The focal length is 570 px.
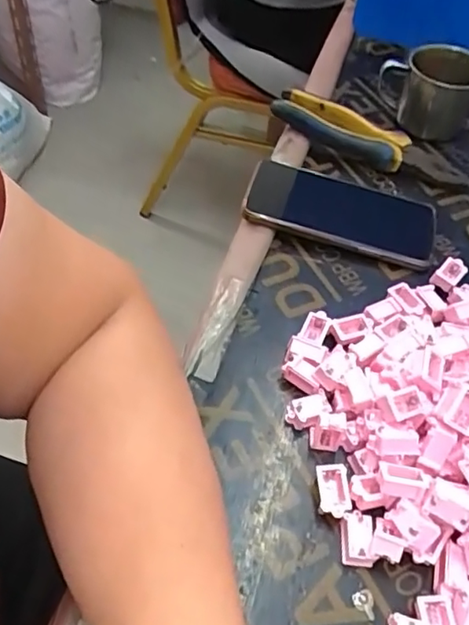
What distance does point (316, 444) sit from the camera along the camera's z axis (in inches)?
14.57

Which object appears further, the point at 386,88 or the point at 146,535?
the point at 386,88

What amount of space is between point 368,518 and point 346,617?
0.05 meters

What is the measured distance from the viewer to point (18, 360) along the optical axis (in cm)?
29.1

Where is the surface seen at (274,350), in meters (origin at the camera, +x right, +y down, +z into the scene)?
(0.029, 0.028, 0.414)

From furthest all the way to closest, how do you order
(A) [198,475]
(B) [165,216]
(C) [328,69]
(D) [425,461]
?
(B) [165,216] → (C) [328,69] → (D) [425,461] → (A) [198,475]

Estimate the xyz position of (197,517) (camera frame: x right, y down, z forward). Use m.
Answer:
(-0.018, 0.101, 0.279)

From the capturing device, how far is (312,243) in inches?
18.62

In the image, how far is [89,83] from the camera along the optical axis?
172.1 cm

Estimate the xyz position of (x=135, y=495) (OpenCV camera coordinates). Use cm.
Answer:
(-4.8, 8.9, 27.6)

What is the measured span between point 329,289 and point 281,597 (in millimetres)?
230

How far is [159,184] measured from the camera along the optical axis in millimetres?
1389

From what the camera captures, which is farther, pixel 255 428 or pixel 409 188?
pixel 409 188

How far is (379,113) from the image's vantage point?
59.5 cm

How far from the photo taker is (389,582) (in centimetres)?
32.7

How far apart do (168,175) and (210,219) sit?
0.482 feet

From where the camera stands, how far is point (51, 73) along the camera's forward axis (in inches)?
65.42

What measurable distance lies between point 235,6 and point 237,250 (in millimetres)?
777

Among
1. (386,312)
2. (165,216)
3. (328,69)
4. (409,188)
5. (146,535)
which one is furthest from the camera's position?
(165,216)

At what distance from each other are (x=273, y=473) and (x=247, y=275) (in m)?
0.16

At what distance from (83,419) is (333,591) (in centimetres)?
17.0

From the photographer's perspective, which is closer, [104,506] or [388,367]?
[104,506]

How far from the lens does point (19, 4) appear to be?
1.41 m
